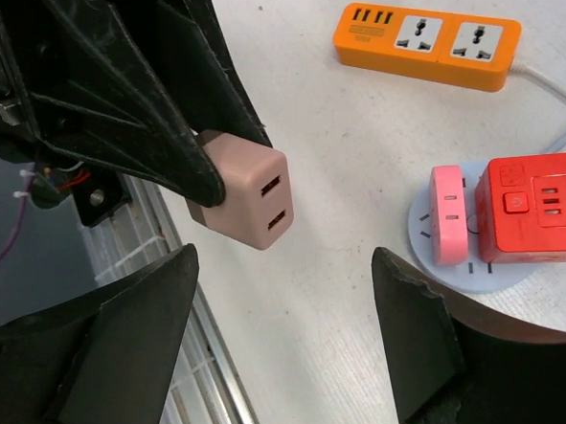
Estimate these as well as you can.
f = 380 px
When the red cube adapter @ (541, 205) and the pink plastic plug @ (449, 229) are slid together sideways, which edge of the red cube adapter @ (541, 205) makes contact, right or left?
Left.

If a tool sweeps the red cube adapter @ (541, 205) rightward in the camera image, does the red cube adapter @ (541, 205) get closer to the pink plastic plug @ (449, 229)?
No.

